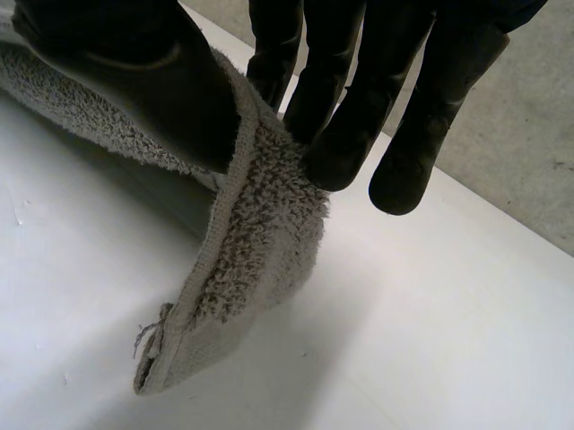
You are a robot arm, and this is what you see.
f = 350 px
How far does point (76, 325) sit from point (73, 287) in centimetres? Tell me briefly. Estimated: 3.0cm.
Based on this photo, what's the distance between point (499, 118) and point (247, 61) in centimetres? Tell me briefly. I'd say 47.8cm.
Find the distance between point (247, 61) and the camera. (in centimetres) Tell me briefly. Looks like 71.9cm.
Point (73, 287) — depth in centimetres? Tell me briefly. 24.9cm, roughly.
